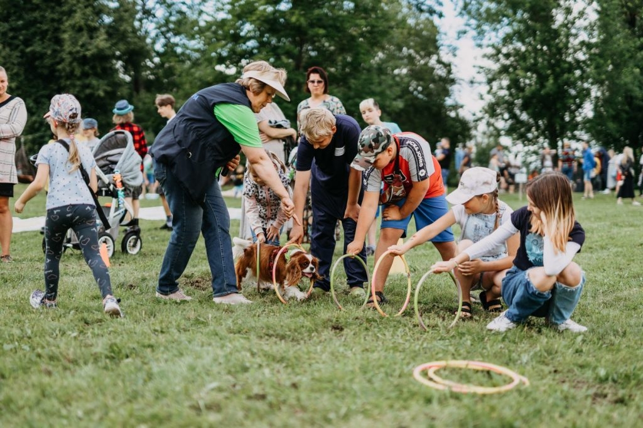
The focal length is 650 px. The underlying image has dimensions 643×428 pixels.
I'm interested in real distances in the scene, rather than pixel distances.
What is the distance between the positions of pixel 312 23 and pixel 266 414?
24185mm

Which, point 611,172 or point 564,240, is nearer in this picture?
point 564,240

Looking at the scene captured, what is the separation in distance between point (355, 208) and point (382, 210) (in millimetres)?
350

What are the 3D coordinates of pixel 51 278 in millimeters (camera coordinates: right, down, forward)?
(-2086, 503, 5004)

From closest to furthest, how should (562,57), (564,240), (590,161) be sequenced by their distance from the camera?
(564,240) < (590,161) < (562,57)

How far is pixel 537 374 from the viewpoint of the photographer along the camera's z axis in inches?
140

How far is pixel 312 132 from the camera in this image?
5227 mm

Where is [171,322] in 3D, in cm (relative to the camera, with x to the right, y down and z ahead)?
(-106, 77, 456)

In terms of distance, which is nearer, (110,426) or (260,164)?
(110,426)

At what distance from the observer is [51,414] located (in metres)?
2.97

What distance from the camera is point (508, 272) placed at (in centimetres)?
465

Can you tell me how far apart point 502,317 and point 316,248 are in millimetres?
2027

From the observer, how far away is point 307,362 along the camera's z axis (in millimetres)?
3635

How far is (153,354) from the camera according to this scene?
3777 mm

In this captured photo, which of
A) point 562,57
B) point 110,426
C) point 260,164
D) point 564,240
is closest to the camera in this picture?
point 110,426

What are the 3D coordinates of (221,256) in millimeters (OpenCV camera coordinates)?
(-848, 367, 5512)

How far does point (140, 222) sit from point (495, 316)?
28.7 feet

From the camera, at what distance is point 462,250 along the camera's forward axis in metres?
5.04

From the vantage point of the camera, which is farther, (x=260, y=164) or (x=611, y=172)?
(x=611, y=172)

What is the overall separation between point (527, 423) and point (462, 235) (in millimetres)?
2425

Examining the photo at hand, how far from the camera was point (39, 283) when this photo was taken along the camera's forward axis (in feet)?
20.3

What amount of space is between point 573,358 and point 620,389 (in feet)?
1.47

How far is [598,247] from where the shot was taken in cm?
886
